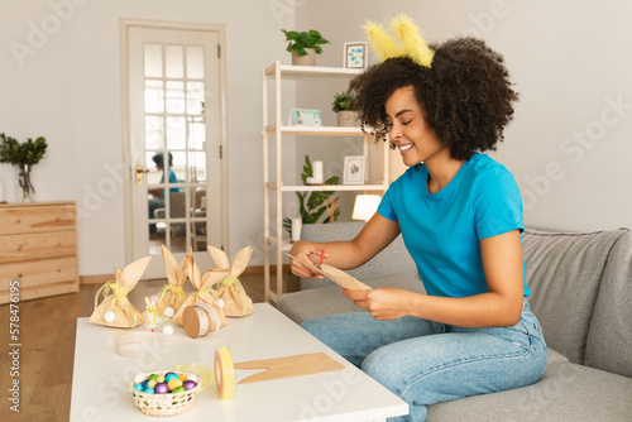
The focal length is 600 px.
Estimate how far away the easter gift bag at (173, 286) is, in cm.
167.5
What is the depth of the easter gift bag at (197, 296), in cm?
162.7
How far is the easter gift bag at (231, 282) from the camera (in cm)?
169.4
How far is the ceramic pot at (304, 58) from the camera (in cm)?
386.9
